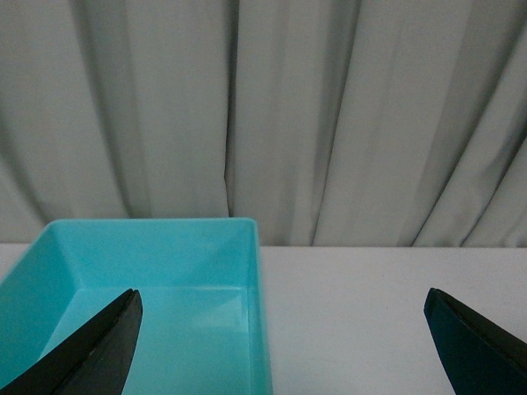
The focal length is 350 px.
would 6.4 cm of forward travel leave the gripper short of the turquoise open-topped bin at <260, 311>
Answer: yes
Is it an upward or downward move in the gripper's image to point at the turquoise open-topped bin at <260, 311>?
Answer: down
